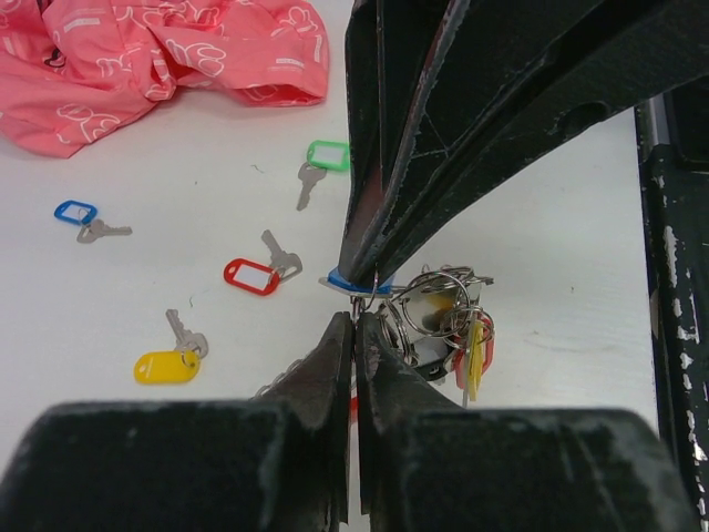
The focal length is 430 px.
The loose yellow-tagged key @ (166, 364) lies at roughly 293 mm from the camera.
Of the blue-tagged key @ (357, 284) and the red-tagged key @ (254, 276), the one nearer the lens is the blue-tagged key.
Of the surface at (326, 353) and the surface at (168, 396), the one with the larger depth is the surface at (168, 396).
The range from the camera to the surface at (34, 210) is 410 mm.
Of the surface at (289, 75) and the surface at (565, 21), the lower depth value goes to the surface at (565, 21).
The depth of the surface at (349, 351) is 107 mm.
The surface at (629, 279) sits 275 mm from the camera.
